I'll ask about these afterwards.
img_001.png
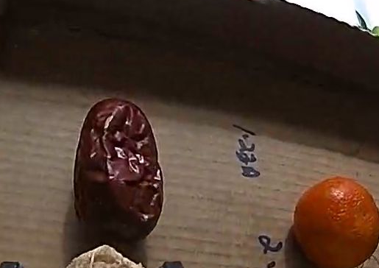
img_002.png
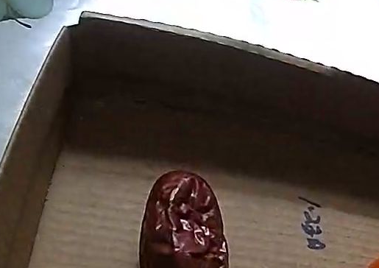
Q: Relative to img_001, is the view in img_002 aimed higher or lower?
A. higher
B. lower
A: A. higher
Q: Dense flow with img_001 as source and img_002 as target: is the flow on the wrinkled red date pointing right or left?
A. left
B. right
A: B. right
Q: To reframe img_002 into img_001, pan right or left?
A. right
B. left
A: A. right
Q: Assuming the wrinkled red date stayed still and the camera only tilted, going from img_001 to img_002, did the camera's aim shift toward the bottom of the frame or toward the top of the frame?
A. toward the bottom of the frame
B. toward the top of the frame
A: B. toward the top of the frame
